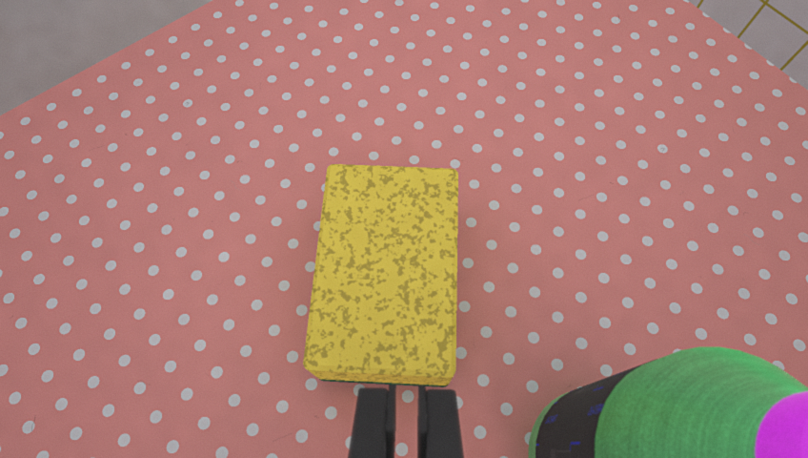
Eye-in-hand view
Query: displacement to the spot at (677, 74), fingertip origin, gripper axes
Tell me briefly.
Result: That's 15.8 cm right, 6.9 cm up and 21.6 cm forward.
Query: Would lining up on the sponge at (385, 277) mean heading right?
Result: Nope.
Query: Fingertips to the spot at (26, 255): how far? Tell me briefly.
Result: approx 24.3 cm
